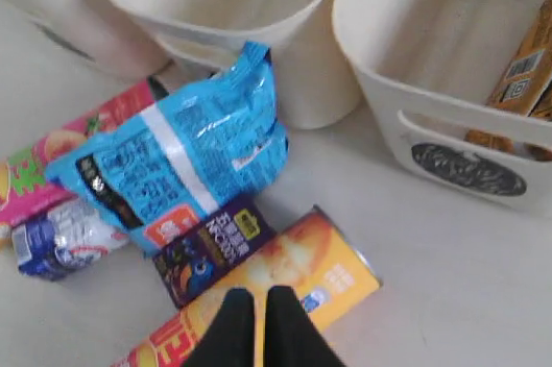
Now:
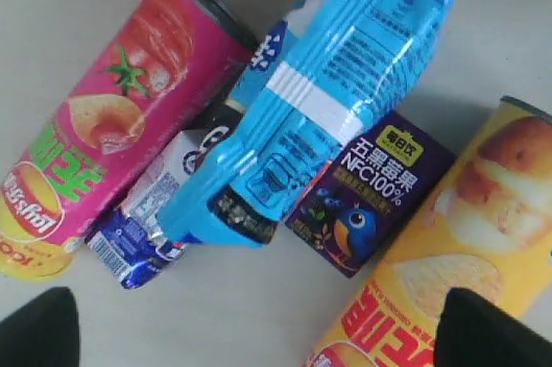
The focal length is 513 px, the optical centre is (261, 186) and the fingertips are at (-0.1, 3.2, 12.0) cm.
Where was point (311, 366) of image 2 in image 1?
[115, 361]
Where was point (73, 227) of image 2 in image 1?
[9, 216]
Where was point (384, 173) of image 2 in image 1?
[230, 240]
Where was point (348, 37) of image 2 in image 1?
[193, 104]
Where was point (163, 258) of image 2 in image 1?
[58, 259]
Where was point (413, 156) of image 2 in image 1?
[252, 234]
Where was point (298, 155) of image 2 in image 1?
[139, 150]
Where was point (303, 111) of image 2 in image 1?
[152, 131]
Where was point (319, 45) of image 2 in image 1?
[176, 102]
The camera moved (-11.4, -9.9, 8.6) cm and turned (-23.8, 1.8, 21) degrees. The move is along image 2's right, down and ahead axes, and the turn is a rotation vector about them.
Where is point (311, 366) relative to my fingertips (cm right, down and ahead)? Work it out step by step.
Match in image 1: (115, 361)
Lens distortion: small
Corrected for the turn = (115, 361) rotated by (23.8, -1.8, -21) degrees = (139, 187)
Disparity in y = 187 − 366 = -179 px
Pixels from centre = 187 − 186 = 1 px
Depth = (focal length × move down − pixels from centre × move ahead) / disparity = (513 × (-9.9) − 1 × 8.6) / (-179) = (-5078.7 − 8.6) / (-179) = -5087.3 / (-179) = 28.4 cm
Right of the camera = (x − centre x) × depth / focal length = (311 − 261) × 28.4 / 513 = 2.8 cm
Down from the camera = (y − centre y) × depth / focal length = (366 − 186) × 28.4 / 513 = 10.0 cm
Offset = (right, down, depth) − fingertips = (2.8, 10.0, 28.4) − (-0.1, 3.2, 12.0) = (2.9, 6.8, 16.4) cm
Between the fingers? no
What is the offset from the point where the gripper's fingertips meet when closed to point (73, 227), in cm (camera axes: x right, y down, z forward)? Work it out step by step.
Match in image 1: (9, 216)
Lens distortion: small
Corrected for the turn = (9, 216) rotated by (23.8, -1.8, -21) degrees = (-29, 98)
Disparity in y = 98 − 227 = -129 px
Pixels from centre = 98 − 186 = -88 px
Depth = (focal length × move down − pixels from centre × move ahead) / disparity = (513 × (-9.9) − (-88) × 8.6) / (-129) = (-5078.7 − (-756.8)) / (-129) = -4321.9 / (-129) = 33.5 cm
Right of the camera = (x − centre x) × depth / focal length = (73 − 261) × 33.5 / 513 = -12.3 cm
Down from the camera = (y − centre y) × depth / focal length = (227 − 186) × 33.5 / 513 = 2.7 cm
Offset = (right, down, depth) − fingertips = (-12.3, 2.7, 33.5) − (-0.1, 3.2, 12.0) = (-12.2, -0.5, 21.5) cm
Between the fingers? no
